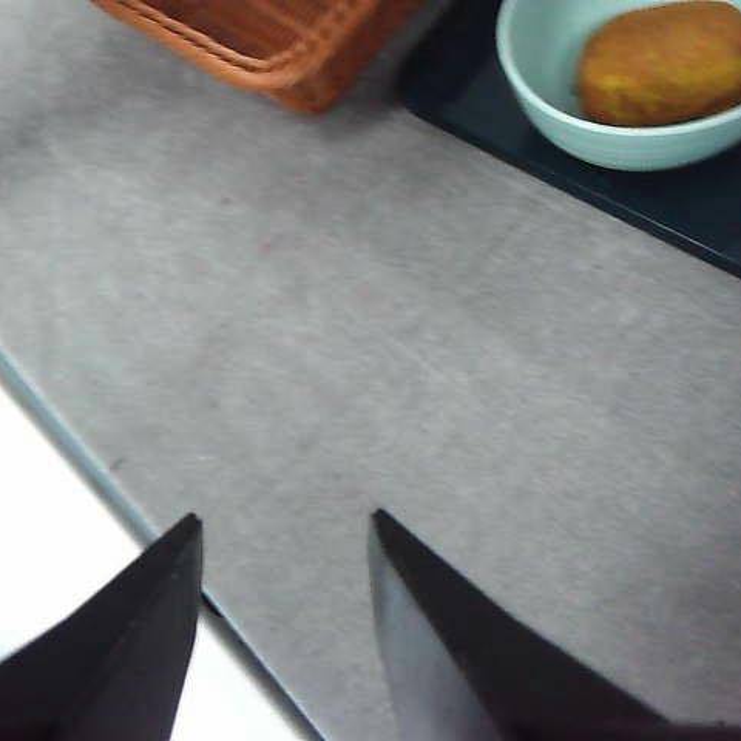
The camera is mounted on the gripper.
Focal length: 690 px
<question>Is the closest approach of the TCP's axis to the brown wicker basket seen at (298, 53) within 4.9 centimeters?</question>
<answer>No.</answer>
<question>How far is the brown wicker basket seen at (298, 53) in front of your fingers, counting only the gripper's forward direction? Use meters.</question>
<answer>Around 0.252 meters forward.</answer>
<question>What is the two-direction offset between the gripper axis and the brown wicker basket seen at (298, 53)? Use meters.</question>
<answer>Move the gripper 0.007 meters right and 0.091 meters up.</answer>
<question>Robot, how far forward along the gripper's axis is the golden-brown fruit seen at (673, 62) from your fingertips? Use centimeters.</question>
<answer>Looks like 19.6 centimeters.</answer>
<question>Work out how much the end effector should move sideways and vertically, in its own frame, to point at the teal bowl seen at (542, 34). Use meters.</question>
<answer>In the gripper's frame, pointing the fingers straight at the teal bowl seen at (542, 34) calls for a shift of 0.116 meters right and 0.098 meters up.</answer>
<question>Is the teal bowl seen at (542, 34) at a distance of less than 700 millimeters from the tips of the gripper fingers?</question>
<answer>Yes.</answer>
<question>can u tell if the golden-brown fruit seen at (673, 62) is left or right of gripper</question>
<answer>Right, no doubt.</answer>
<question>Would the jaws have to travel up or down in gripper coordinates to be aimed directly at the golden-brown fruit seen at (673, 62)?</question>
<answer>It's up in the gripper's frame.</answer>
